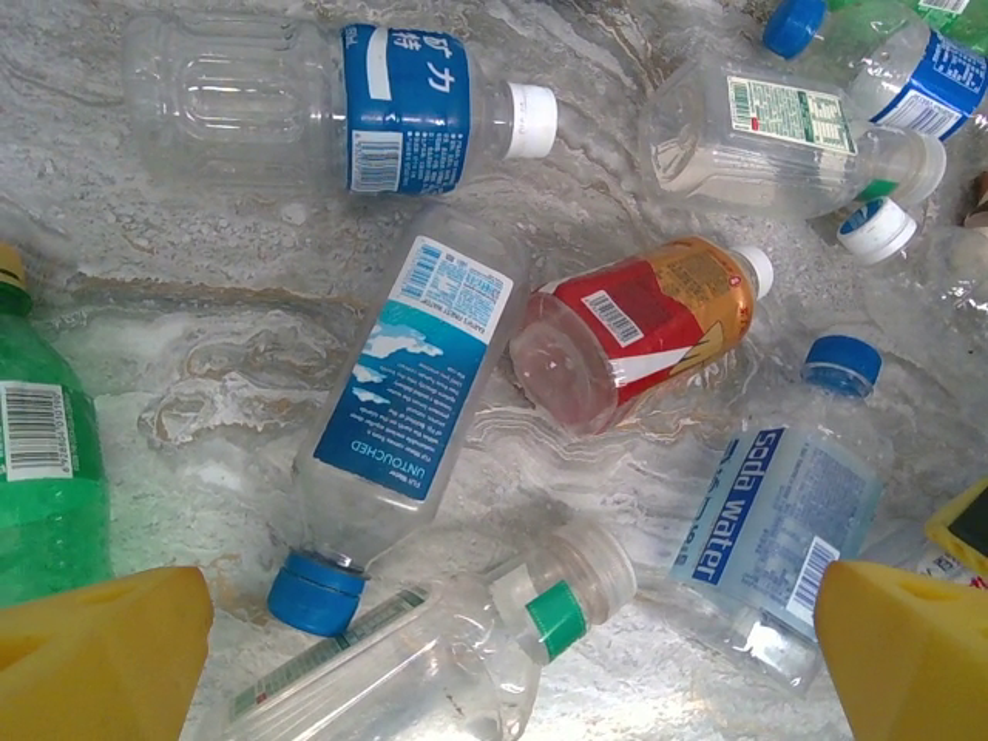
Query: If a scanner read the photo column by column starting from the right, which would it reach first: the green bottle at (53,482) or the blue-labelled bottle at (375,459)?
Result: the blue-labelled bottle
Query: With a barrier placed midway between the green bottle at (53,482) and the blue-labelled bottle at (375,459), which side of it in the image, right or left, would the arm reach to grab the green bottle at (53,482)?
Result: left
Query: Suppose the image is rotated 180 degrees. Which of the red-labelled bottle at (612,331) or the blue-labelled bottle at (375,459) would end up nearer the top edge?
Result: the blue-labelled bottle
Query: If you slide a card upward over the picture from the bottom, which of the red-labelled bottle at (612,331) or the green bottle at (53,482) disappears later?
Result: the red-labelled bottle
